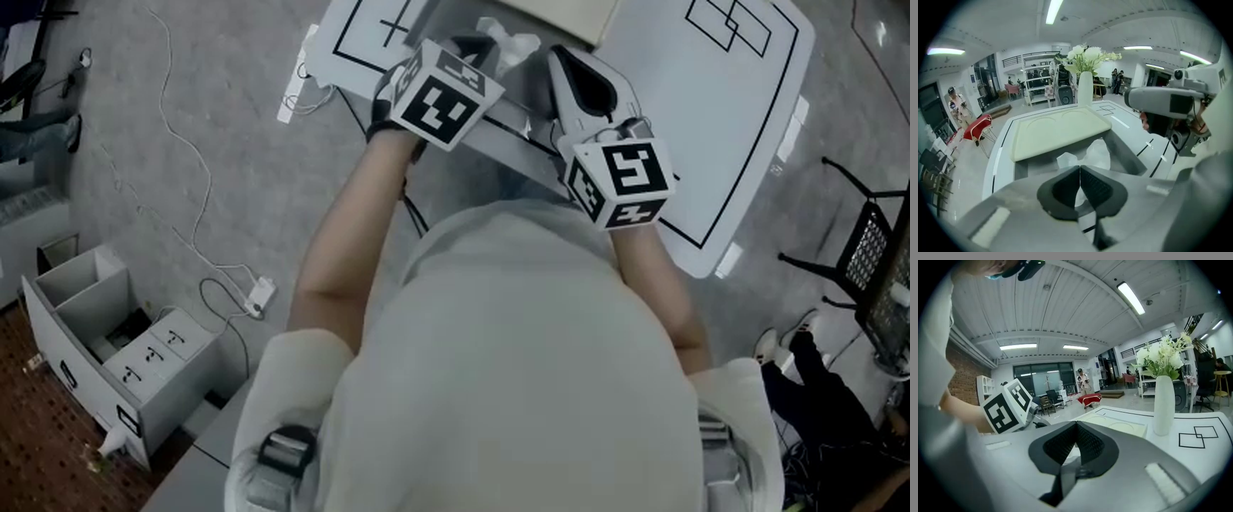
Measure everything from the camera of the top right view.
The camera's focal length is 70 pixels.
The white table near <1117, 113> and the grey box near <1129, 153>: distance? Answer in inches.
12.8 in
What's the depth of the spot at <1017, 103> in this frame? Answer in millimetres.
2771 mm
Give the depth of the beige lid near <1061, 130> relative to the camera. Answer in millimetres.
163 mm
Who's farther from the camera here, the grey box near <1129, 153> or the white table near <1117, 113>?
The white table
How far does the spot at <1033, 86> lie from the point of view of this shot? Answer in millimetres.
2557 mm
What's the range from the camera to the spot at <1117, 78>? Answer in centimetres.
356.5 cm
